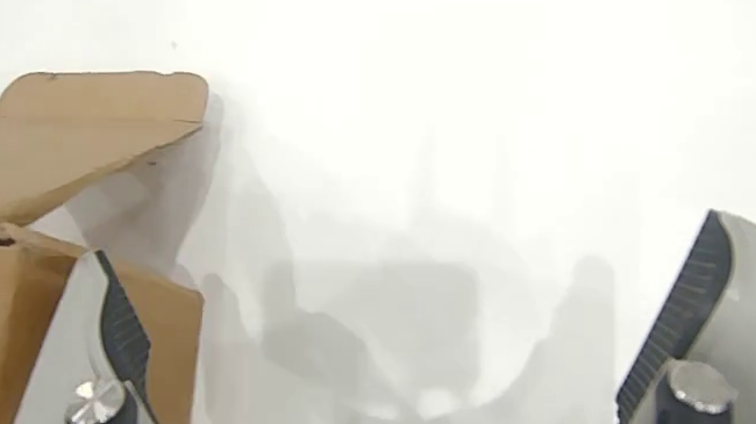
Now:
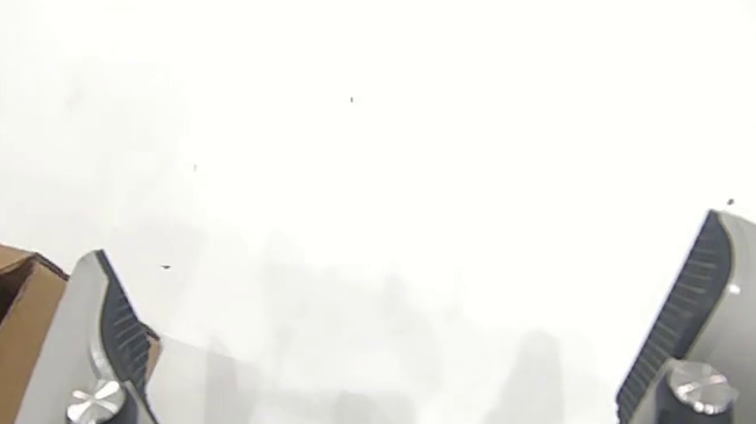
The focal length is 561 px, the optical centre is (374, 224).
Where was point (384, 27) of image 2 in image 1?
out of view
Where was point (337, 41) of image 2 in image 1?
out of view
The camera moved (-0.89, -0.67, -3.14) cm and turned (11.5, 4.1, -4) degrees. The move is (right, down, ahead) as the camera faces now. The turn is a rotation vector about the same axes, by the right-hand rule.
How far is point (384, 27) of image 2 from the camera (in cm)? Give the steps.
Match in image 1: out of view, so can't triangulate
Depth by eye ~ 28.7 cm
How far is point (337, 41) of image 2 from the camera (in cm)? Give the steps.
Match in image 1: out of view, so can't triangulate
Depth by eye ~ 28.2 cm
